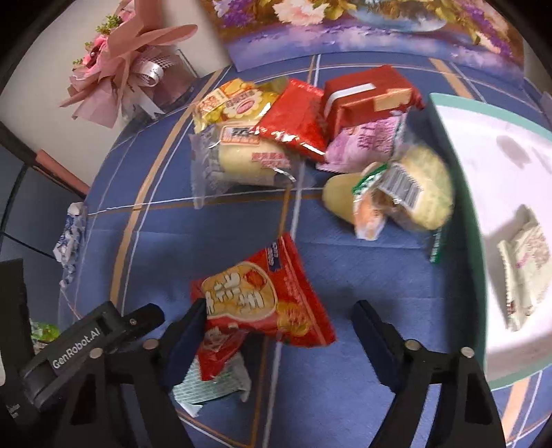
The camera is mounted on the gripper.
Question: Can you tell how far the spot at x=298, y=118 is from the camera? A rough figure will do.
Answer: approximately 0.15 metres

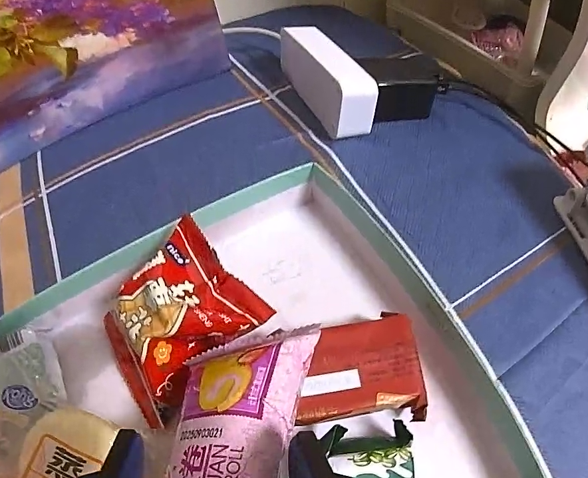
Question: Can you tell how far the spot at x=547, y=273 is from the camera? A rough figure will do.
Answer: approximately 0.23 metres

